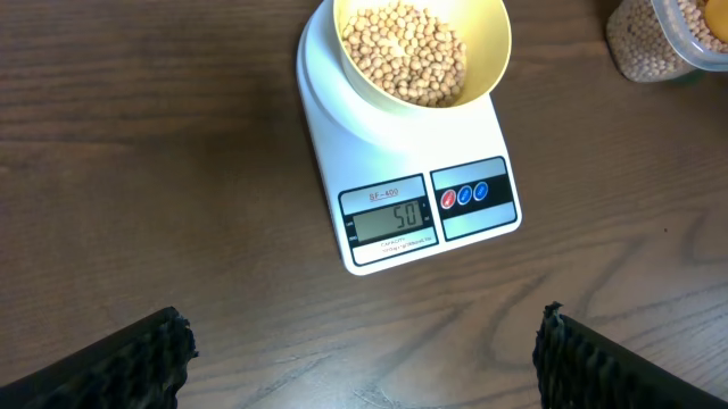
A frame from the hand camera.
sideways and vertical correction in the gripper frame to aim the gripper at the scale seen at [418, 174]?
right: 3.8 centimetres; down: 2.9 centimetres

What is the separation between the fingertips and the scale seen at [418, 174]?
19.6 centimetres

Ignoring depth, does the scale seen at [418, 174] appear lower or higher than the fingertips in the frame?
higher

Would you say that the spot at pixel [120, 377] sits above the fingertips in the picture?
no

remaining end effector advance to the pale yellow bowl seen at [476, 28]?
22.6 centimetres

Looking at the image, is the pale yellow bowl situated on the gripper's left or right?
right

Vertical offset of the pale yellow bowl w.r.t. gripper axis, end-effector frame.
up: 7.0 centimetres

